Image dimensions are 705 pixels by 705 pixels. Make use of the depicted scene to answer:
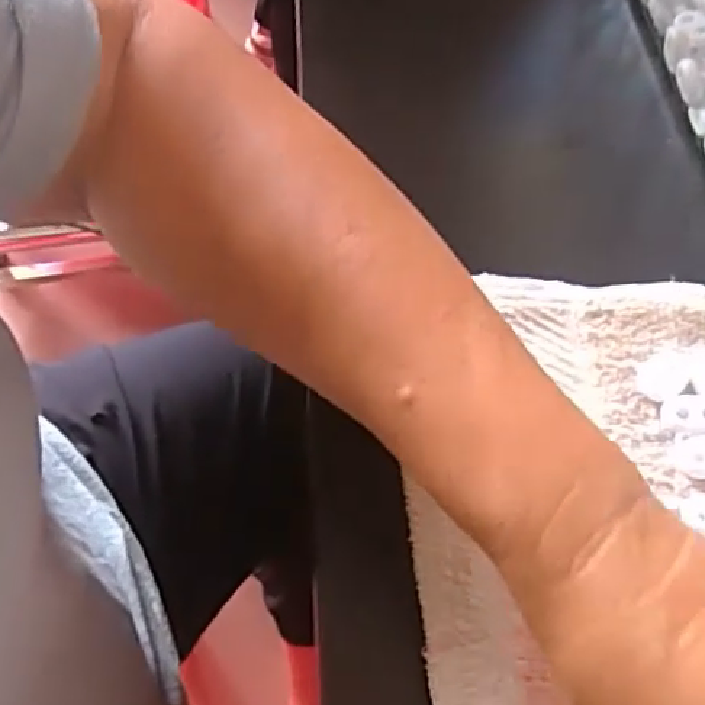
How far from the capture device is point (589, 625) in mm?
212

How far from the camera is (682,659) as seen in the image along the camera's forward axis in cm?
20.3

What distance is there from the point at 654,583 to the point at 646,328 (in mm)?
144

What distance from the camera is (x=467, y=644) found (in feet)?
0.881

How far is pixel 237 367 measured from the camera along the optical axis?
1.803 feet

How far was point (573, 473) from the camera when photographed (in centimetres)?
22.1

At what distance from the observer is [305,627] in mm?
777

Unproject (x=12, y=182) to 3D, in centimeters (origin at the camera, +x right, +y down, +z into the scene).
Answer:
(-11.1, -5.6, 26.6)

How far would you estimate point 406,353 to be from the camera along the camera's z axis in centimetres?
23.6

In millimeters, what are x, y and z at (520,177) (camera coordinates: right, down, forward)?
(76, -81, 383)

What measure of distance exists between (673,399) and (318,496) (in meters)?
0.308

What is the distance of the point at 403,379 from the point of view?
235 mm

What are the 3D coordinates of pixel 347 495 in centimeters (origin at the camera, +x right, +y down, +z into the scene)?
(-0.4, 9.6, 57.8)

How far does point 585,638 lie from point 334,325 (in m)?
0.106

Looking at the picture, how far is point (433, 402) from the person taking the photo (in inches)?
9.06
